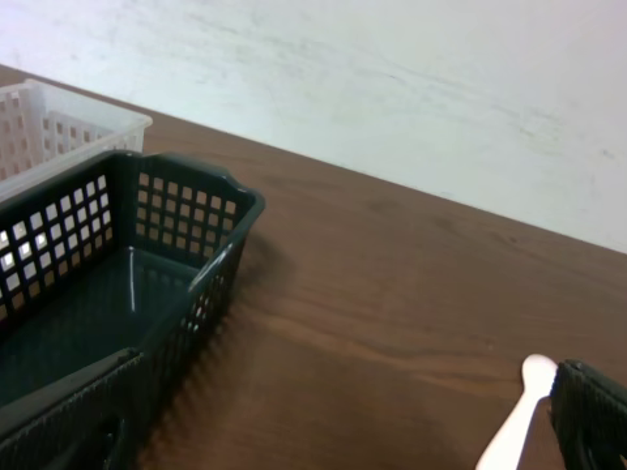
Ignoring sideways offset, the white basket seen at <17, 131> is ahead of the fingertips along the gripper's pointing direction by 28.8 cm.
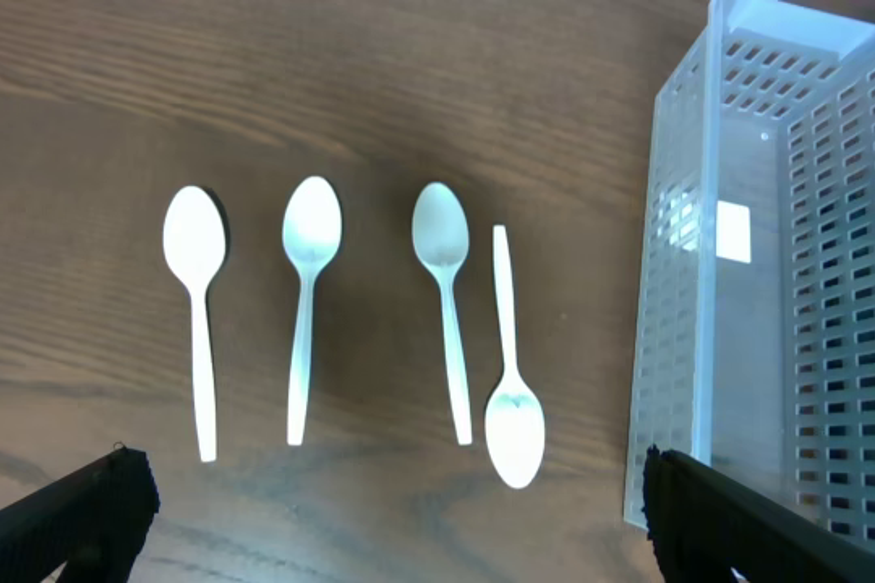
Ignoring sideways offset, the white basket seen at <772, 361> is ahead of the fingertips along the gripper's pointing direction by 22.4 cm.
